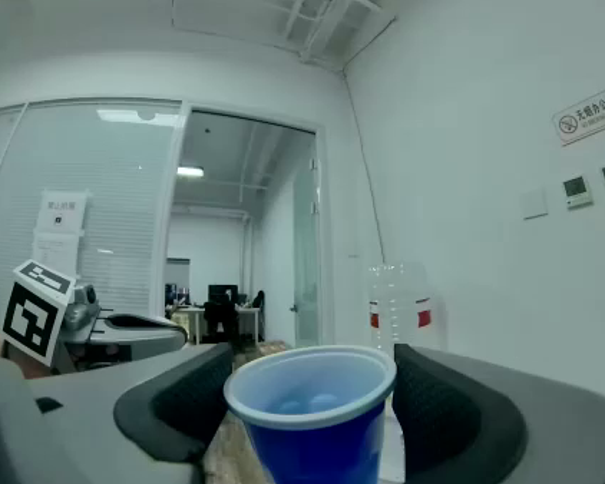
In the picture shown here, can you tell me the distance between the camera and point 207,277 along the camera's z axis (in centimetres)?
441.1

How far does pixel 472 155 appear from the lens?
0.711 m

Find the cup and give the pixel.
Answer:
[316,436]

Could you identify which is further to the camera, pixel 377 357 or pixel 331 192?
pixel 331 192

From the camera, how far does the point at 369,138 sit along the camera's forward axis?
133.6cm

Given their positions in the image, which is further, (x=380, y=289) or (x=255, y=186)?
(x=255, y=186)

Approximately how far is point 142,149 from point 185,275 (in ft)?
12.678

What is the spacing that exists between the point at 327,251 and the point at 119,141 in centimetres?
142.8

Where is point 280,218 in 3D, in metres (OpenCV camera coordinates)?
(-0.354, -0.375, 3.412)

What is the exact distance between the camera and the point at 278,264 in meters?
3.410

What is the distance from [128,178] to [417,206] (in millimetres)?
1531

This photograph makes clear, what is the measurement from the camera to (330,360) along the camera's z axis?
96 millimetres

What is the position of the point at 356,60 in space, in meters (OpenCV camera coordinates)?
(0.438, -1.515, 1.464)

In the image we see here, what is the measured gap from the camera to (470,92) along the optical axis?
676 mm

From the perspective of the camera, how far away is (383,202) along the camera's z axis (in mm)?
1211

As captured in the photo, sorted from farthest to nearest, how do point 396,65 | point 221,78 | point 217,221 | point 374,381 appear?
point 217,221 > point 221,78 > point 396,65 > point 374,381

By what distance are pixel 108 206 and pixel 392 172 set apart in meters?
1.572

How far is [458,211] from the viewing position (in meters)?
0.784
